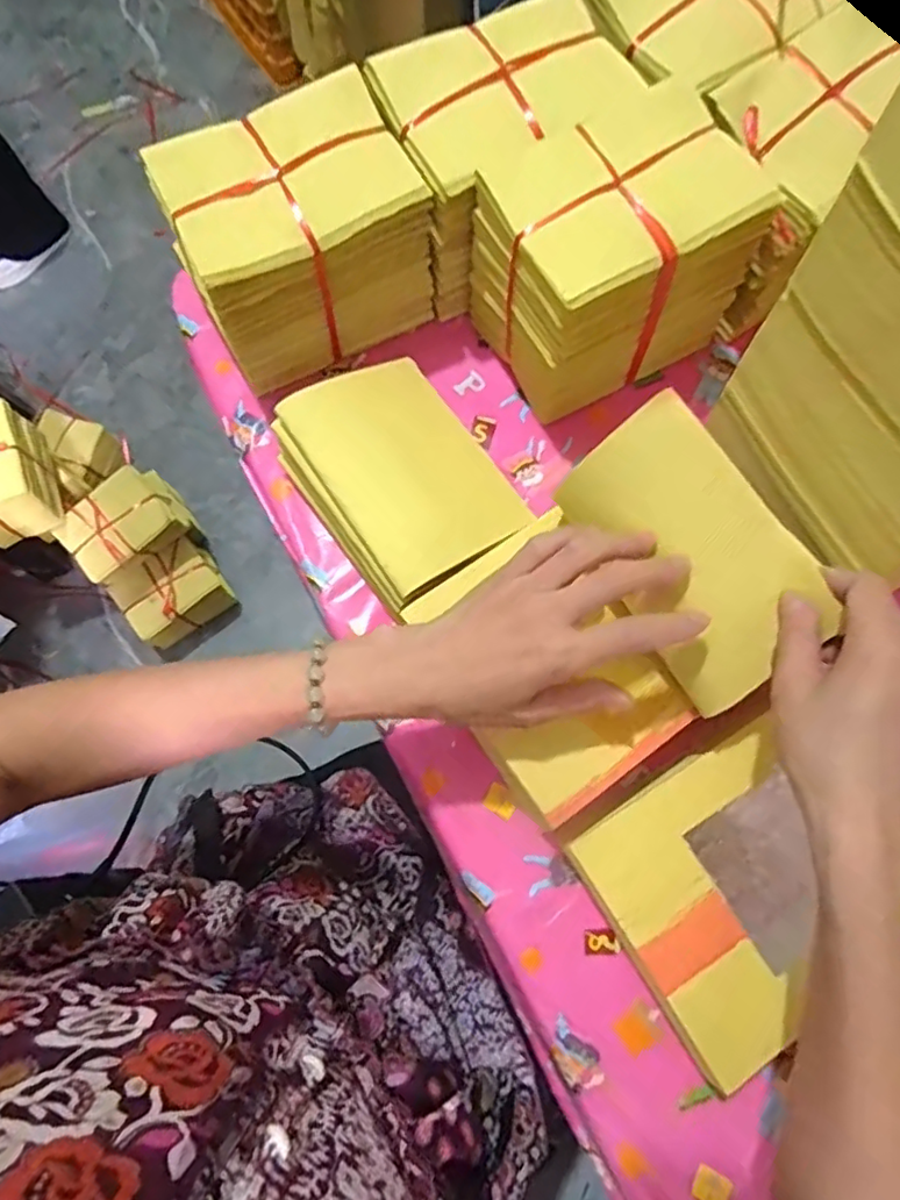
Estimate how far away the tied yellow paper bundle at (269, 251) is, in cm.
49.4
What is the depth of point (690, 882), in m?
0.402
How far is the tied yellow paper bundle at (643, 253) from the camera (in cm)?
47.9
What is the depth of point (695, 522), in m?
0.364
